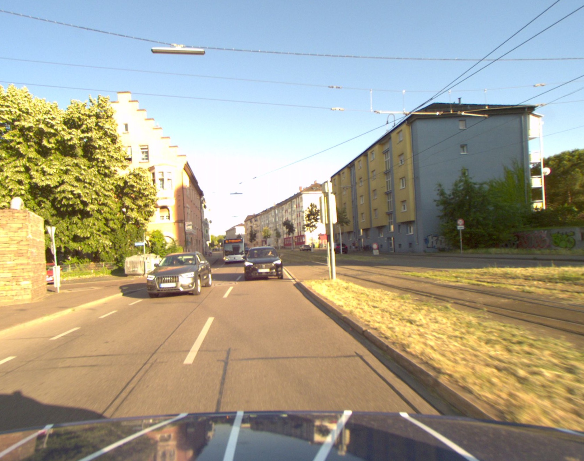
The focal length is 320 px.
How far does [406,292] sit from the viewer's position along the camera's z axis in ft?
34.2

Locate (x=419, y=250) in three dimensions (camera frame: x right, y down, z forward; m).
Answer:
(13.97, 2.37, 39.13)

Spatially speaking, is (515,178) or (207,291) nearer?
(207,291)

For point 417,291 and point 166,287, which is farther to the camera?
point 417,291

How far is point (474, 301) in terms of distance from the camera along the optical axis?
8746 mm

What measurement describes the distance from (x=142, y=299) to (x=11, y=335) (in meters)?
5.11

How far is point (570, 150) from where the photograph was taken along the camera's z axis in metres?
43.6

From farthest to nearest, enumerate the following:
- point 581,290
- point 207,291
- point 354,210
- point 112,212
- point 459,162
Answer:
point 354,210 > point 459,162 > point 112,212 > point 207,291 > point 581,290

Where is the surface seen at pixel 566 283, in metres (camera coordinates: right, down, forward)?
(8.34, 1.73, 11.43)

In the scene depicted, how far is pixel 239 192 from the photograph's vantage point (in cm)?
3816

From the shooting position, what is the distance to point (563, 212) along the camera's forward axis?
3885 centimetres

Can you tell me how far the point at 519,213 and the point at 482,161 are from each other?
34.4 feet

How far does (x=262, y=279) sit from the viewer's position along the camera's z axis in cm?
1641

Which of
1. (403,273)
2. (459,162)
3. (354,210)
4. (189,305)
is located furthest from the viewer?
(354,210)

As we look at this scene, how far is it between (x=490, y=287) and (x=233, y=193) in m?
30.7

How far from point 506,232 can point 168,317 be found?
108ft

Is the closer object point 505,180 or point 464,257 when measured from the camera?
point 464,257

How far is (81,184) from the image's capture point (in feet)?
69.1

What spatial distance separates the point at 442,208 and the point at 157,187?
105 ft

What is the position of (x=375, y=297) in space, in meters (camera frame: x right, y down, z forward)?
(2.25, 1.92, 9.44)

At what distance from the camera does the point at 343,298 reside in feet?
30.1

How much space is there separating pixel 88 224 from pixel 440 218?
35.5 meters

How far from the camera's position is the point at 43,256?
1263 centimetres
